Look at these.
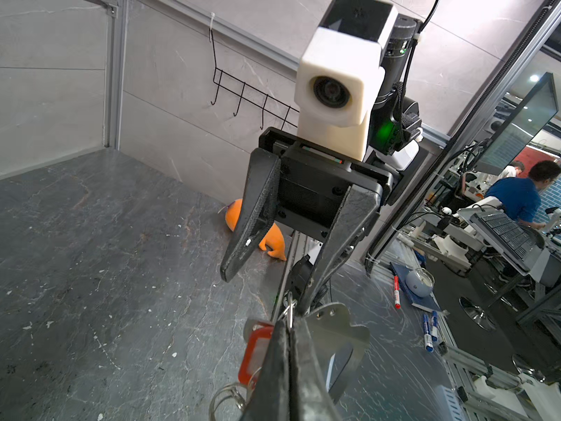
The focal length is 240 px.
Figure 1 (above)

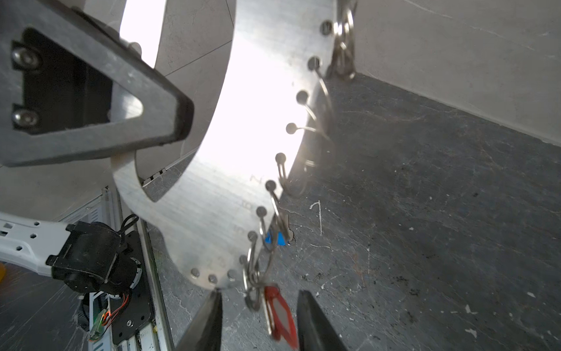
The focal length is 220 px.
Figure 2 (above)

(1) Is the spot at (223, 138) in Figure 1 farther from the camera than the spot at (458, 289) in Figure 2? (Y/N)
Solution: Y
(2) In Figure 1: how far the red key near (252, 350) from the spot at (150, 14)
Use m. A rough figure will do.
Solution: 0.90
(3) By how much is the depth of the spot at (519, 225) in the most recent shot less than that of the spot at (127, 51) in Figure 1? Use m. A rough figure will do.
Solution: 0.37
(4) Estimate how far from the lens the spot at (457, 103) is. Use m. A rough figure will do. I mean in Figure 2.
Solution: 0.55
